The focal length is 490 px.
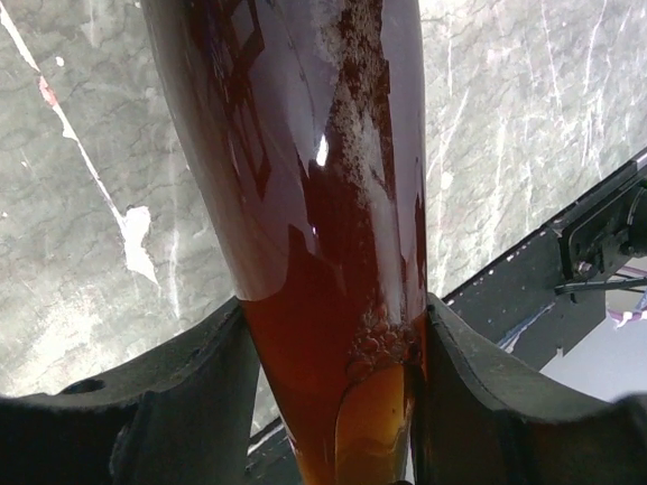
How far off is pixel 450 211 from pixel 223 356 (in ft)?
0.748

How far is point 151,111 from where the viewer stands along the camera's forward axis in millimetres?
202

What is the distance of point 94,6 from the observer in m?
0.184

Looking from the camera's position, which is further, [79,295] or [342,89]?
[79,295]

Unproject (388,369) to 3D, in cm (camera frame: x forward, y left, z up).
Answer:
(10.8, -1.5, -2.8)

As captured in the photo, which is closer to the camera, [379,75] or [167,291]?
[379,75]

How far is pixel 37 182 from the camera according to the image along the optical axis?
0.616ft

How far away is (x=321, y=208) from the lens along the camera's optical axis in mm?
94

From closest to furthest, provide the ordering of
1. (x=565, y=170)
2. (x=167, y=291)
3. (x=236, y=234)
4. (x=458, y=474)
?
(x=458, y=474) < (x=236, y=234) < (x=167, y=291) < (x=565, y=170)

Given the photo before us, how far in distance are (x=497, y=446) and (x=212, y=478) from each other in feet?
0.181

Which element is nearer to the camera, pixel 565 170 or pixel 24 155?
pixel 24 155

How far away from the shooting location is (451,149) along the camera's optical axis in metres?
0.287

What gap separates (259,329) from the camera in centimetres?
11.0

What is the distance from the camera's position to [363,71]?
87 mm

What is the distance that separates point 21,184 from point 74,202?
0.059ft

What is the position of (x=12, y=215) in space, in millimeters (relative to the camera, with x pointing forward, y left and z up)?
(186, 113, 10)

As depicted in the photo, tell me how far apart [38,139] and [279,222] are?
0.442 feet

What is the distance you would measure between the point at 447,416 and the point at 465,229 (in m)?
0.233

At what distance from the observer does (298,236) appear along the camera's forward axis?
9.6 cm

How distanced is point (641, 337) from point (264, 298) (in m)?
0.512

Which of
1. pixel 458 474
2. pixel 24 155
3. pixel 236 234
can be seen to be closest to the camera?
pixel 458 474

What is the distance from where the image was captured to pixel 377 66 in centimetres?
8.8

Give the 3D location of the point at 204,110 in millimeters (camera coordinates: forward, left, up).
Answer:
(90, 22, 24)
